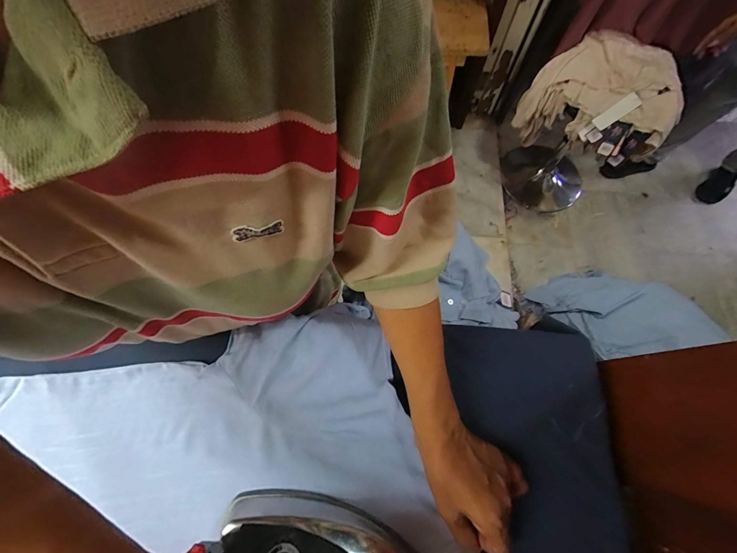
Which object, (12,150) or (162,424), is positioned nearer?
(12,150)

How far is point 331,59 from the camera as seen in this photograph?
12.7 centimetres

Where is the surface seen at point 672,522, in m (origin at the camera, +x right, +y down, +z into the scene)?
(0.297, 0.240, 0.306)

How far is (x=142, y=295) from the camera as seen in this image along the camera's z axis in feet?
0.726

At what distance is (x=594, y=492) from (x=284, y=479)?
320 mm

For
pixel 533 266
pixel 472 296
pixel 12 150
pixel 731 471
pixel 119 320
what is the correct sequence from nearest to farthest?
pixel 12 150, pixel 119 320, pixel 731 471, pixel 472 296, pixel 533 266

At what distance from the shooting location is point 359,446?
339mm

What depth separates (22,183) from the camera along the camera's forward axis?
0.367 feet

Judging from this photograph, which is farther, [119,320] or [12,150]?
[119,320]

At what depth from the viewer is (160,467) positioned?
1.087ft

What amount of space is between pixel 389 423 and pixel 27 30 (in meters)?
0.360

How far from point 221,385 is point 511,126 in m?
1.606

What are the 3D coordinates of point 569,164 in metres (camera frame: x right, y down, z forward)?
(1.046, -0.580, 1.626)

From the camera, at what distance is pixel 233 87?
12.8 cm

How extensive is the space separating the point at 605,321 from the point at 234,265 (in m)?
0.999

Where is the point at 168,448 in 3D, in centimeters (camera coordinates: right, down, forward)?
(-21.7, 18.7, 34.1)

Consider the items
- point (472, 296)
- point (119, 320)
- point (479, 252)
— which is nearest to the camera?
point (119, 320)

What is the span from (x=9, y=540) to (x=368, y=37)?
28.7 cm

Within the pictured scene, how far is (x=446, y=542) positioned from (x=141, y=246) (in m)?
0.370

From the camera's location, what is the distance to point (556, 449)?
1.096ft

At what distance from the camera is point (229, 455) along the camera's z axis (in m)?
0.338

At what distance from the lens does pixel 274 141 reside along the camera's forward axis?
15.7 centimetres

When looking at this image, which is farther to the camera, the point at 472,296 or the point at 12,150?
the point at 472,296
